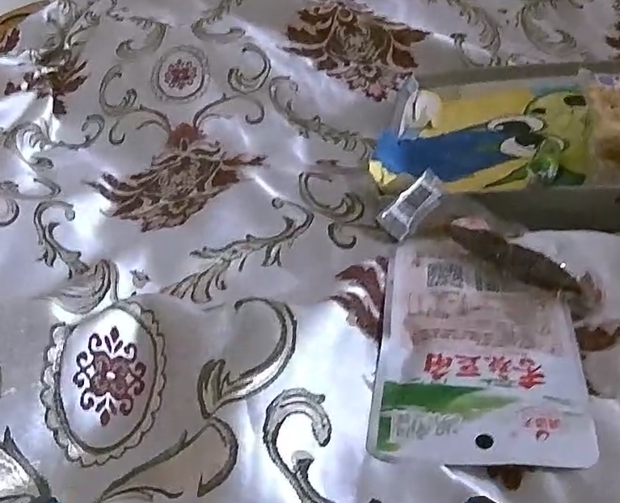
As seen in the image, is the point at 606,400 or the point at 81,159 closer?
the point at 606,400

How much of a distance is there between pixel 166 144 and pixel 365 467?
431 millimetres

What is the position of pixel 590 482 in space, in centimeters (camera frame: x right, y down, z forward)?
(11.2, 8.5, 20.5)

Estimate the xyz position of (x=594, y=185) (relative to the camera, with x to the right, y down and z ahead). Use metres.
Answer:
(0.188, -0.050, 0.370)

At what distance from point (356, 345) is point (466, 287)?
0.268 ft

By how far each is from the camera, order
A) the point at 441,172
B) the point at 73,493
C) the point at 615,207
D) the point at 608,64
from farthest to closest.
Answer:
the point at 608,64
the point at 441,172
the point at 615,207
the point at 73,493

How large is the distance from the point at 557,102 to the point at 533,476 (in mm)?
415

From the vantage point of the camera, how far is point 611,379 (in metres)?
0.251

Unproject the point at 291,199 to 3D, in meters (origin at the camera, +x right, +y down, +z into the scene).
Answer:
(-0.013, -0.039, 0.443)

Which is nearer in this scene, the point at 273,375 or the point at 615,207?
the point at 273,375

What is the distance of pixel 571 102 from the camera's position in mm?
521

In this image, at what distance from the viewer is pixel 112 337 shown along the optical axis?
269mm

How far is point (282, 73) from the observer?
61.3cm

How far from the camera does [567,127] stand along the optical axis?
488 millimetres

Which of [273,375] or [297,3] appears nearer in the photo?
[273,375]

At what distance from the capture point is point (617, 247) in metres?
0.326

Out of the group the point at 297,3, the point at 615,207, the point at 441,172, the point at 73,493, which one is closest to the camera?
the point at 73,493

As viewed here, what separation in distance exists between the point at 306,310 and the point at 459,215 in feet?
0.417

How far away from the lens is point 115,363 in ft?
0.873

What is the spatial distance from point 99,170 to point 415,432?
0.398 meters

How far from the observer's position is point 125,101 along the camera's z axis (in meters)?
0.616

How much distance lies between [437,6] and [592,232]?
17.06 inches

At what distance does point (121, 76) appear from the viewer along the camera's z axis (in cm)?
63.7
